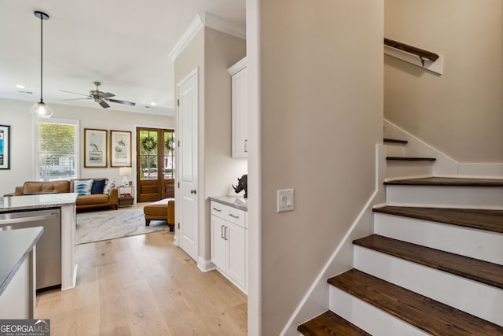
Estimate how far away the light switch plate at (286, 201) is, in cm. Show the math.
Edge pixels: (285, 189), (285, 211)
True size ~ 12.3 cm
Apparent size = 211 - 189 = 22 px
Focal length ~ 230 px
Distance = focal length * true size / apparent size = 230 * 12.3 / 22 = 128.6 cm
